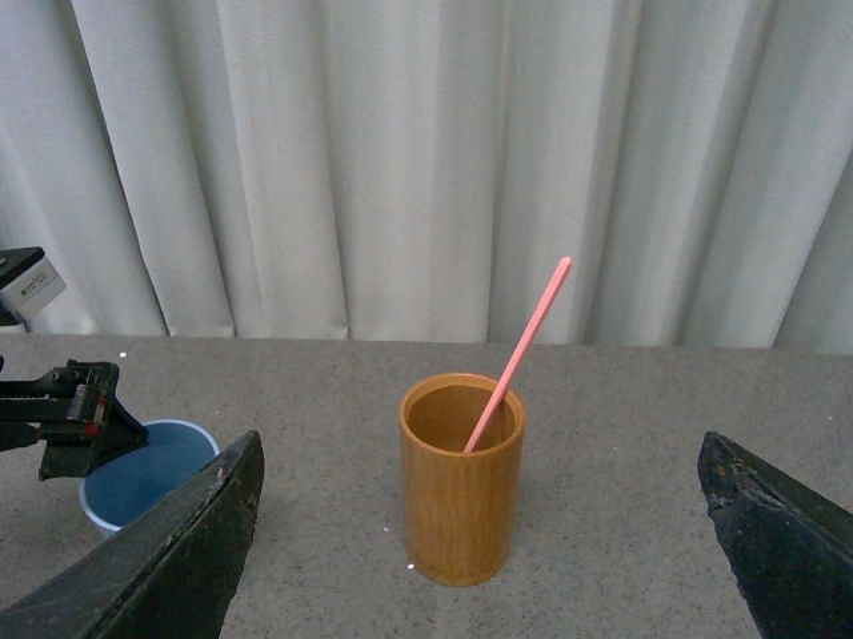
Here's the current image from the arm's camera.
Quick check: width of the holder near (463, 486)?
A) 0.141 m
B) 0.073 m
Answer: B
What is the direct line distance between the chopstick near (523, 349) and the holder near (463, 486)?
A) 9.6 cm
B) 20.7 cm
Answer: A
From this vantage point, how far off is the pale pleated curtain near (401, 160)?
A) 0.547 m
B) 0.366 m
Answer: A
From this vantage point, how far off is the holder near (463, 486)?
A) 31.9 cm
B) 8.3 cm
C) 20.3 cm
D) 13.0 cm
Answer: A
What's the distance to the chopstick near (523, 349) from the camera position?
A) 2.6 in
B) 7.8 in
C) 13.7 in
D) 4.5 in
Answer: C
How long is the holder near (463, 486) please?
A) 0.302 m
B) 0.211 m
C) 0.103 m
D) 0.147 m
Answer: D
